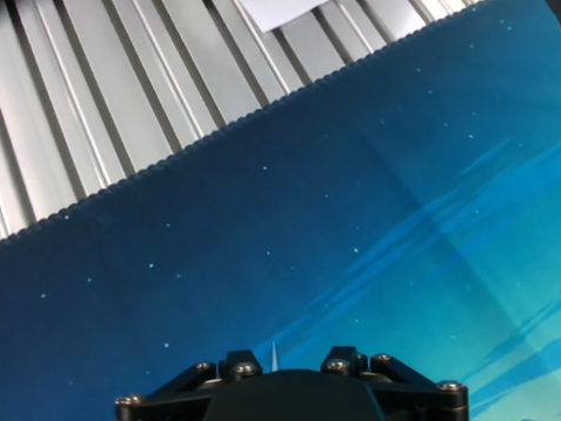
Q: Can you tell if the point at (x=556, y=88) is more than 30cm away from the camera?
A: Yes.
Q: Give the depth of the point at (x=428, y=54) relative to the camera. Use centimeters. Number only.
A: 44.5
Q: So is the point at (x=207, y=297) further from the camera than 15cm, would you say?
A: Yes.
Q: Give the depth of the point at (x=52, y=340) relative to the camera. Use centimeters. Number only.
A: 37.1
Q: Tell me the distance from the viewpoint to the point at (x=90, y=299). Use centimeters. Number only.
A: 38.1
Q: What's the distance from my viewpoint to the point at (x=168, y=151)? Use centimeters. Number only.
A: 42.6
